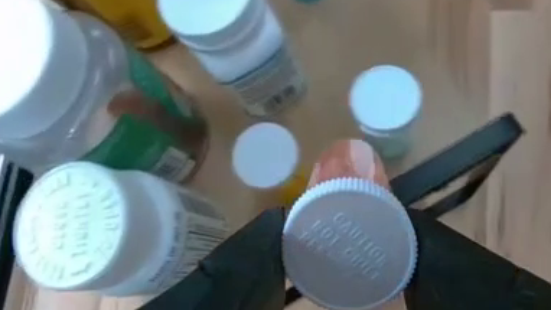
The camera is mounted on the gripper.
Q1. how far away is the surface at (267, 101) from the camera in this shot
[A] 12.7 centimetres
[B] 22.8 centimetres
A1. B

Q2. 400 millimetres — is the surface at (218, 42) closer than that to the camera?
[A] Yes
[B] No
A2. A

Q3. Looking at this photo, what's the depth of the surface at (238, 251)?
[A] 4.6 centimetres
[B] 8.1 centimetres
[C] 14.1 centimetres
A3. B

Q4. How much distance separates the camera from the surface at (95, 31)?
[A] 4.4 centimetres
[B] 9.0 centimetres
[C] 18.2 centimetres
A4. C

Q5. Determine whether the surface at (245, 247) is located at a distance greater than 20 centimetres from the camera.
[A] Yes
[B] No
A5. B

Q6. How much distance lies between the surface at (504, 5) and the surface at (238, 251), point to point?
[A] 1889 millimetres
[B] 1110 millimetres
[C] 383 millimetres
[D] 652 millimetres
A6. C

